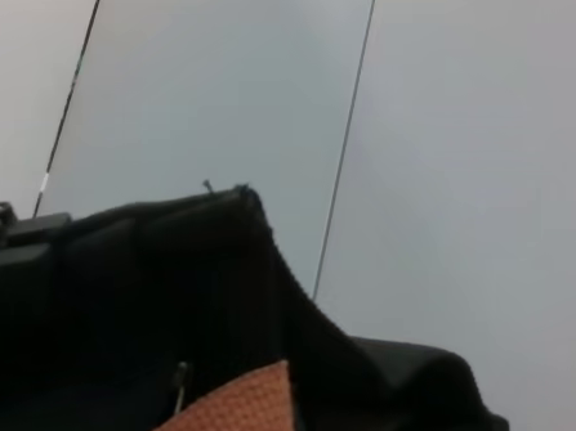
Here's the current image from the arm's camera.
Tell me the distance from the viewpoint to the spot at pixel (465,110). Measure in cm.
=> 55.6
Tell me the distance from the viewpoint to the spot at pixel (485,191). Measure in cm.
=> 52.9
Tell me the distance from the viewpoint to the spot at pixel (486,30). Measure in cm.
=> 56.9
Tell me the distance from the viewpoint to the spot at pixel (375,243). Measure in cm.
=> 56.0
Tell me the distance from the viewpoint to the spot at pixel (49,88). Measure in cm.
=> 76.9
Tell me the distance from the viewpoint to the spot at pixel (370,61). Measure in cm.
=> 61.0
